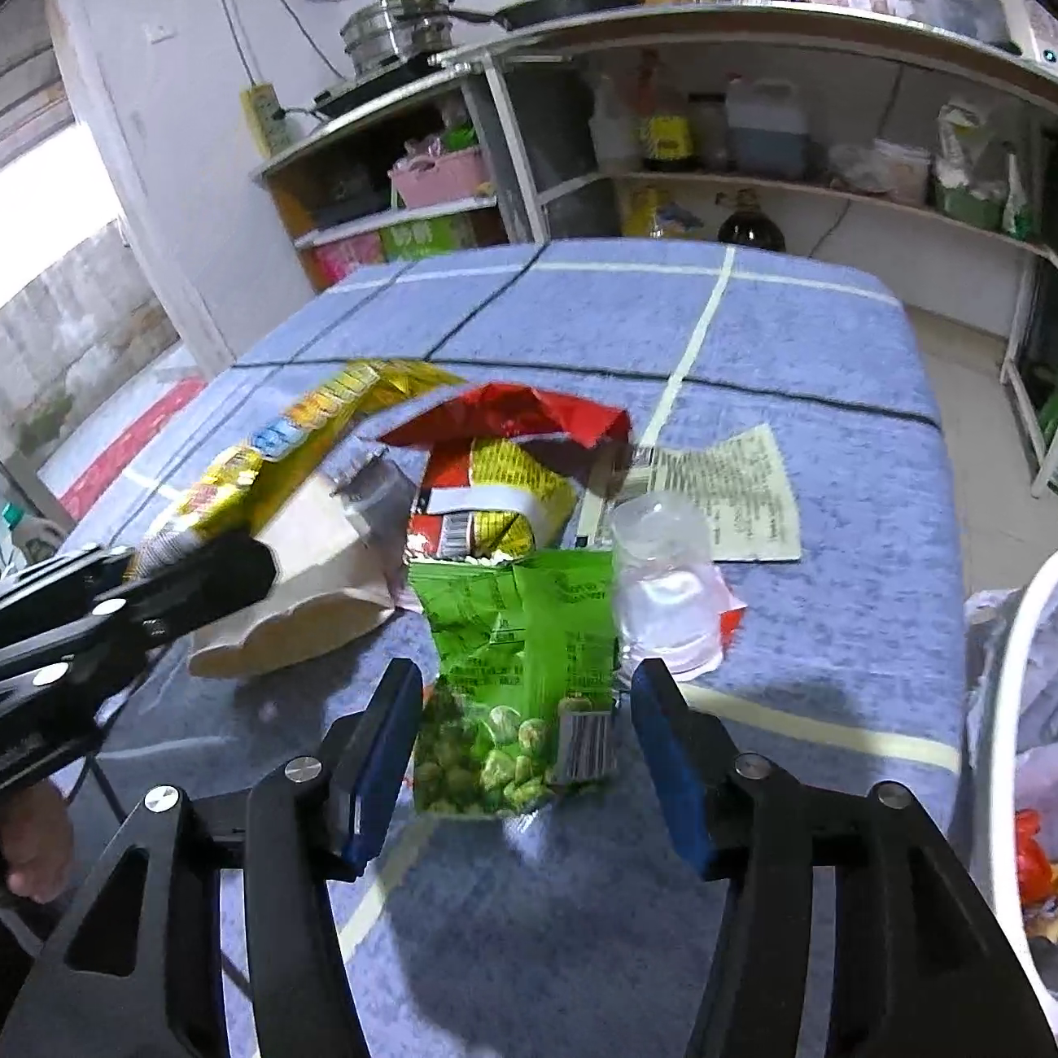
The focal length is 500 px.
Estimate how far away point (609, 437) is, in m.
0.165
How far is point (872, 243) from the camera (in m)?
0.754
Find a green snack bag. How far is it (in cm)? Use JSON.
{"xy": [523, 633], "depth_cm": 12.4}
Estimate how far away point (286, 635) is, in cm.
16.3
